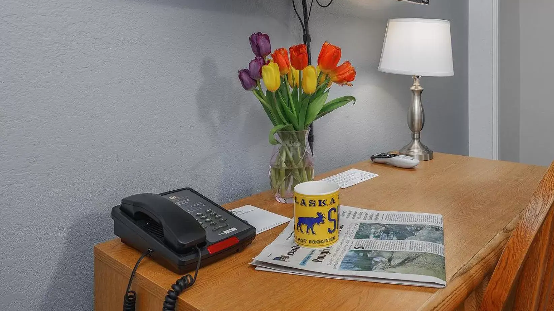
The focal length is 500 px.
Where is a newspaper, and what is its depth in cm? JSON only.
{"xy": [367, 249], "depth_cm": 78.1}
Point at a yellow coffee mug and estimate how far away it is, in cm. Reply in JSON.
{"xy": [317, 213], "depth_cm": 79.5}
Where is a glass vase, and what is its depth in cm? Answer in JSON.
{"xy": [290, 164], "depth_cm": 101.3}
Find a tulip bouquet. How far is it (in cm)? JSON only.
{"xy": [294, 103], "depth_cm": 103.2}
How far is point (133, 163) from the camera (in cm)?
96.8
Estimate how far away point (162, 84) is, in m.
1.007
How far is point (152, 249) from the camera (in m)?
0.755
